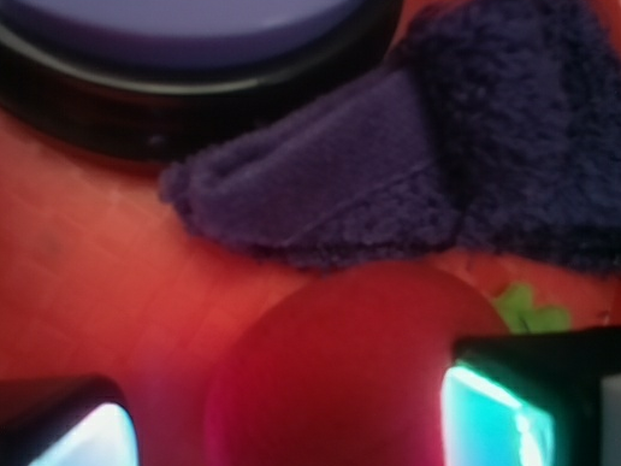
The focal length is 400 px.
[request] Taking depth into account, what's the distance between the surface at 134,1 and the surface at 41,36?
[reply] 1.2 centimeters.
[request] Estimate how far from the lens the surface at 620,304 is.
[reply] 9.7 centimeters.
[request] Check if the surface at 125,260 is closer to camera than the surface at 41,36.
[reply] No.
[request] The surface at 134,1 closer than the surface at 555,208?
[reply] Yes.
